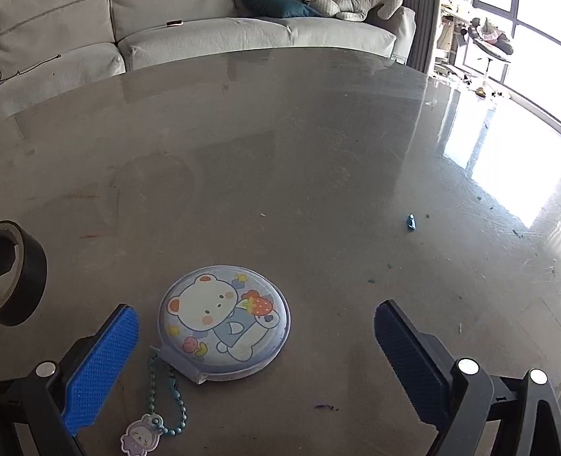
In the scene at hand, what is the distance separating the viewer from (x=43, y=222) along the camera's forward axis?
0.170 metres

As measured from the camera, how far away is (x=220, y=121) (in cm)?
28.0

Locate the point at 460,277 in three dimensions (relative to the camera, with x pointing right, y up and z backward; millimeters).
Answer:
(114, -31, -158)

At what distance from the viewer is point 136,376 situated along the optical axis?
0.109m

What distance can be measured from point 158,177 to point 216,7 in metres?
1.643

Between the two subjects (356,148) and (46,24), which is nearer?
(356,148)

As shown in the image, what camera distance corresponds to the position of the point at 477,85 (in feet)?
7.163

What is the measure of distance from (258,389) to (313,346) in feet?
0.107

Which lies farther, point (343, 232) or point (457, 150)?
point (457, 150)

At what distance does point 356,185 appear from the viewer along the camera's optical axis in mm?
216

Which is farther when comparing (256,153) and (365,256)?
(256,153)

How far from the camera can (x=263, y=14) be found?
4.192ft

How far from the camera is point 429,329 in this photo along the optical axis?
0.440 feet

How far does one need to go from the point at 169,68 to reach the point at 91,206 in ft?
1.252

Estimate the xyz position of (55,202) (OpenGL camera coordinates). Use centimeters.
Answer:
(-18.2, 2.1, -18.7)

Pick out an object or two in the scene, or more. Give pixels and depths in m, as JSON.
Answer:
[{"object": "grey glossy table", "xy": [257, 141], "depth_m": 0.253}, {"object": "charm", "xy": [142, 438], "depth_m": 0.088}, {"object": "cartoon bear", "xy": [224, 315], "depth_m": 0.112}, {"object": "light sofa", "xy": [209, 27], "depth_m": 0.961}, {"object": "small blue scrap", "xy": [412, 222], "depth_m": 0.187}]

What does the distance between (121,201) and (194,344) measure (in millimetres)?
136

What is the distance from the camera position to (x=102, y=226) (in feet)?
0.563
